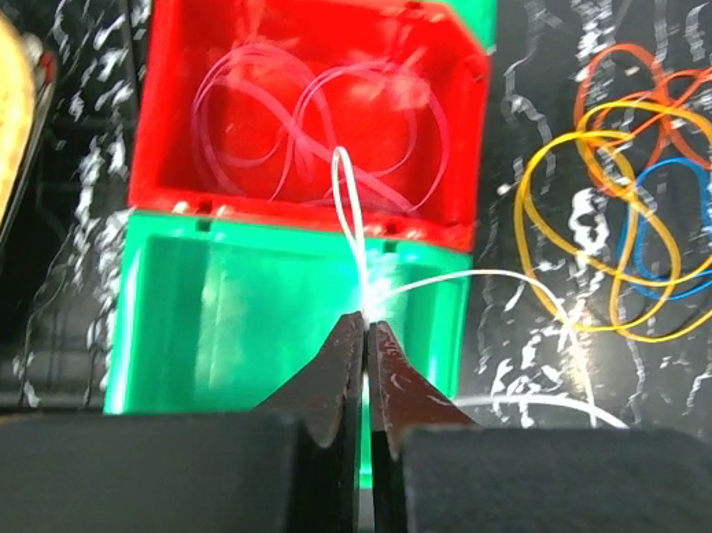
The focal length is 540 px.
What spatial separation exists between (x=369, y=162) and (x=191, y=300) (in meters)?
0.138

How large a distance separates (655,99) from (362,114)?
0.205m

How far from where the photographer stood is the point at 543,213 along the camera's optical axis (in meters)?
0.350

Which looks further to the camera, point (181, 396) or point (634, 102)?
point (634, 102)

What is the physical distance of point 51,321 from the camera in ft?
1.047

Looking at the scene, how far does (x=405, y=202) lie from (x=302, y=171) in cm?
6.6

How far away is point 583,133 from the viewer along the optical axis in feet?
1.139

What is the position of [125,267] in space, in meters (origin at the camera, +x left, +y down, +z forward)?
(0.105, 0.001, 0.248)

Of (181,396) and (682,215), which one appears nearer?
(181,396)

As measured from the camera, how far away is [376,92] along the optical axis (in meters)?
0.337

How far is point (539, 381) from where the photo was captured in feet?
1.141

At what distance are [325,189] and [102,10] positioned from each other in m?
0.172

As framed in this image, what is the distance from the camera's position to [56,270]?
12.60 inches

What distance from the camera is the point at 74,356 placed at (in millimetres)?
320

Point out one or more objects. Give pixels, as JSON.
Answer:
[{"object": "thin white cable", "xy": [343, 185]}]

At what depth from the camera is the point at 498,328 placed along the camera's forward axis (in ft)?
1.135

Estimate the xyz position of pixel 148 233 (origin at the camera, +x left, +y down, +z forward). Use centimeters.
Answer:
(9.5, -1.5, 24.9)

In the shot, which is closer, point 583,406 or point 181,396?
point 181,396
